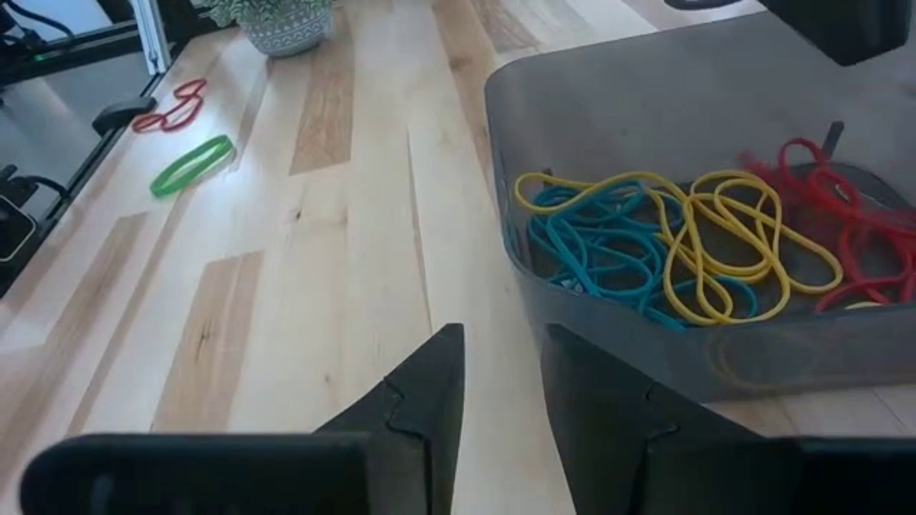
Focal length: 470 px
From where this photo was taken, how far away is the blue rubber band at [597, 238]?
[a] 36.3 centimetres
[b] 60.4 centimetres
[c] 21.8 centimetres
[c]
